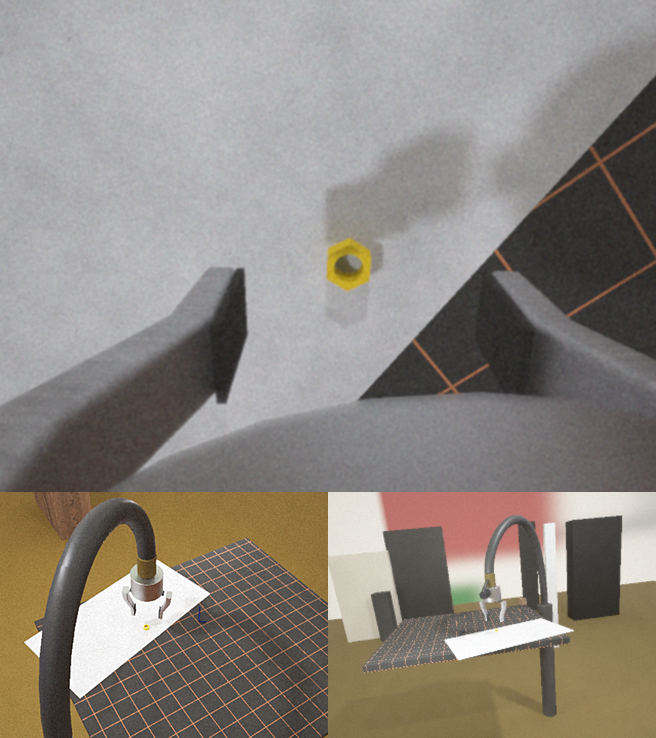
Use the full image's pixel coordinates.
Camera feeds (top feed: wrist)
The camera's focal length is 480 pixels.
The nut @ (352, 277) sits 183 millimetres from the camera.
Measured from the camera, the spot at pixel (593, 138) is 168 millimetres away.
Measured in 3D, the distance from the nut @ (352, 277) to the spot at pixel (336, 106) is 62 millimetres.
